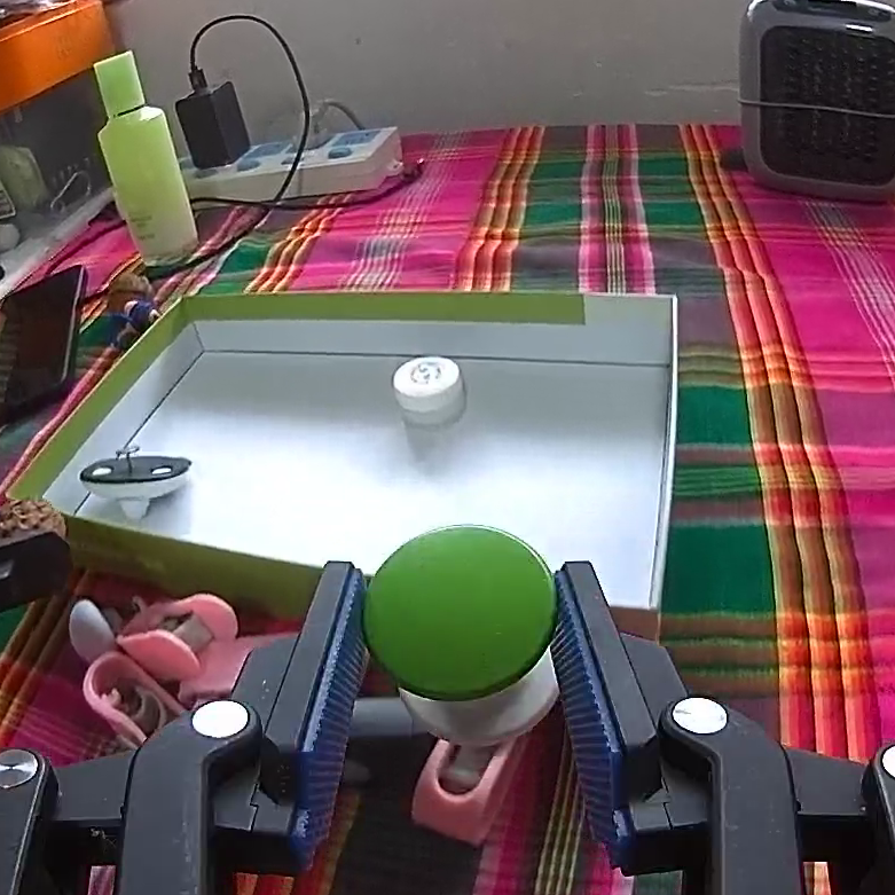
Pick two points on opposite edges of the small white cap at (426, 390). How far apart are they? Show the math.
Real size ≈ 2.7 cm
Edge pixels: (394, 397), (463, 383)
Size in the image = √((463 − 394)² + (397 − 383)²) = 70 px
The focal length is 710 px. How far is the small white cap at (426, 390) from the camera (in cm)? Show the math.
Distance from the camera = focal length × real size / size in the image = 710 × 2.7 / 70 = 27.4 cm
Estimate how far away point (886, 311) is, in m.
0.301
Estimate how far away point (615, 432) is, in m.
0.265
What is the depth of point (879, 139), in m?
0.353
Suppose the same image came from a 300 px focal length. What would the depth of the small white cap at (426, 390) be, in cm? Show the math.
Distance from the camera = focal length × real size / size in the image = 300 × 2.7 / 70 = 11.6 cm
